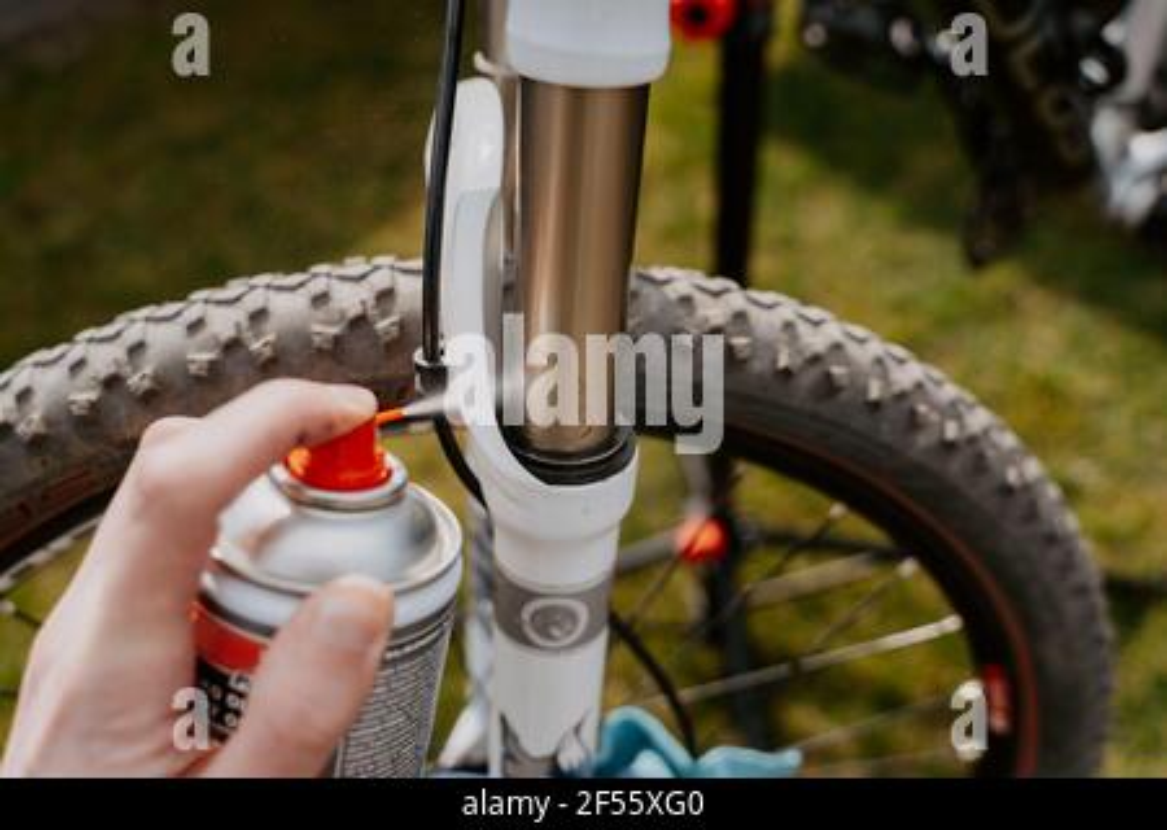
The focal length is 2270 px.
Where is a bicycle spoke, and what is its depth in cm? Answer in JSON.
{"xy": [815, 662], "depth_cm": 110.9}
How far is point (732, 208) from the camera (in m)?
1.09
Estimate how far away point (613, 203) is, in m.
0.63
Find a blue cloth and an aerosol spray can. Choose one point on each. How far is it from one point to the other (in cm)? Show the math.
Blue cloth: pixel (672, 758), depth ≈ 82.7 cm
Aerosol spray can: pixel (317, 551), depth ≈ 59.7 cm
Gap in the image plane ≈ 13.6 cm
Depth gap = 82.7 − 59.7 = 23.0 cm
Total distance = √(gap in the image plane² + depth gap²) = √(13.6² + 23.0²) = 26.7 cm
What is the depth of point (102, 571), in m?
0.56
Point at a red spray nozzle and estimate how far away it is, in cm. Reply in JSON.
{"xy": [341, 462], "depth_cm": 60.5}
